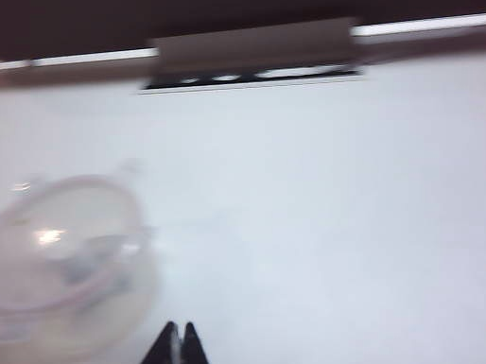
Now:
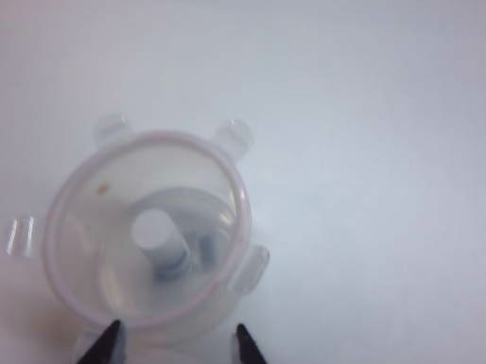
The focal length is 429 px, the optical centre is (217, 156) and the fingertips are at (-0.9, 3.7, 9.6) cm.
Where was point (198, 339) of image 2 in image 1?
[114, 344]
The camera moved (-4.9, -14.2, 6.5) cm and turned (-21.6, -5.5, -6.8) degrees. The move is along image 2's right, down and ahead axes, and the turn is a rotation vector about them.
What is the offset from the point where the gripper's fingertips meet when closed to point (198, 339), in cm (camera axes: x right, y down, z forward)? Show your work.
In image 1: (114, 344)
Lens distortion: small
With the camera's turn undone = (114, 344) rotated by (21.6, 5.5, 6.8) degrees = (153, 160)
Disparity in y = 160 − 339 = -179 px
Pixels from centre = 160 − 156 = 4 px
Depth = (focal length × move down − pixels from centre × move ahead) / disparity = (429 × (-14.2) − 4 × 6.5) / (-179) = (-6091.8 − 26) / (-179) = -6117.8 / (-179) = 34.2 cm
Right of the camera = (x − centre x) × depth / focal length = (198 − 217) × 34.2 / 429 = -1.5 cm
Down from the camera = (y − centre y) × depth / focal length = (339 − 156) × 34.2 / 429 = 14.6 cm
From the fingertips = (right, down, depth) − fingertips = (-1.5, 14.6, 34.2) − (-0.9, 3.7, 9.6) = (-0.6, 10.9, 24.6) cm
If I closed now, would that point be between the fingertips? no
